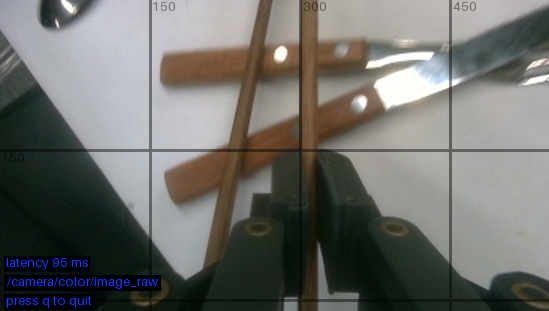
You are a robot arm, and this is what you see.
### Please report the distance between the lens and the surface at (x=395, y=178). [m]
0.134 meters

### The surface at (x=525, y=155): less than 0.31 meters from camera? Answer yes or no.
yes

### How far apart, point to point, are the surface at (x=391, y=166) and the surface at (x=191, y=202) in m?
0.089 meters

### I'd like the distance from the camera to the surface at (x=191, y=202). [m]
0.149 meters

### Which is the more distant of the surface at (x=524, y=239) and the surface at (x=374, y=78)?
the surface at (x=374, y=78)

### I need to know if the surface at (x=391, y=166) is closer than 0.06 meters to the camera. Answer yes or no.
no

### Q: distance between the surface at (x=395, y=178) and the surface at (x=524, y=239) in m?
0.051 meters

